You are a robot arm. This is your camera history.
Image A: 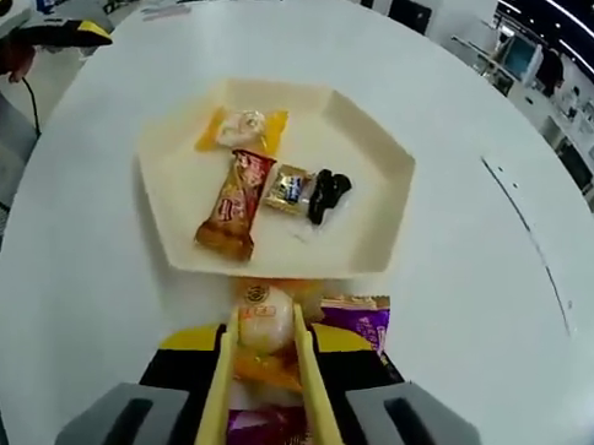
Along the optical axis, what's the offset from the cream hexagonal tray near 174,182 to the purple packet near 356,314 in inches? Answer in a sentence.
I'd say -2.0 inches.
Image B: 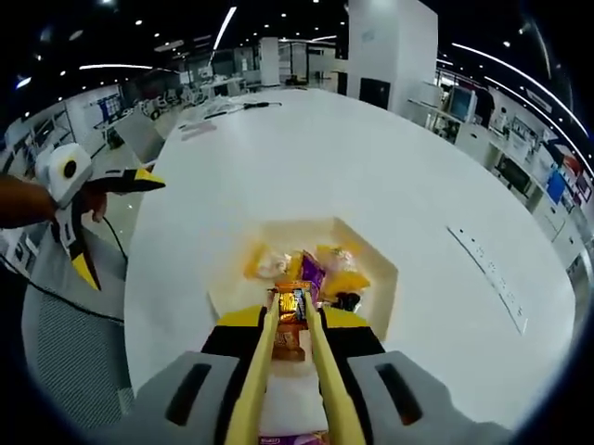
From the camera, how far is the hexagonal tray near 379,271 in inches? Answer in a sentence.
The depth is 8.9 inches.
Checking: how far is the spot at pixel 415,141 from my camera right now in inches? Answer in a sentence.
It's 23.7 inches away.
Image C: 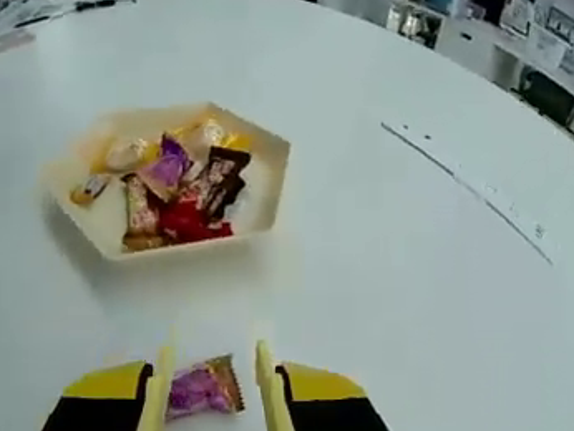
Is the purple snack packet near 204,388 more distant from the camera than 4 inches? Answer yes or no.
Yes
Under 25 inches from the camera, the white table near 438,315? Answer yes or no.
Yes
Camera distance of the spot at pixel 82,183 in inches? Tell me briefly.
10.7 inches.
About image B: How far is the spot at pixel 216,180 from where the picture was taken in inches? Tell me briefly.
Around 16.2 inches.
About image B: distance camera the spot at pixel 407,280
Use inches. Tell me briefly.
9.2 inches.
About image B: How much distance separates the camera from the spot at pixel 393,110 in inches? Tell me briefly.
Maybe 82.8 inches.
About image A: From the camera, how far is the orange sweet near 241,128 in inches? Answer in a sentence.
I'd say 7.7 inches.
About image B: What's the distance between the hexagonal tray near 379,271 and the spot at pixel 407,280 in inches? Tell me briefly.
~2.1 inches
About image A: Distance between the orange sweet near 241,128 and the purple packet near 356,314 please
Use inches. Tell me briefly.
approx 6.3 inches
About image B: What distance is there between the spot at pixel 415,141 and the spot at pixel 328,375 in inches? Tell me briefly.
roughly 31.5 inches
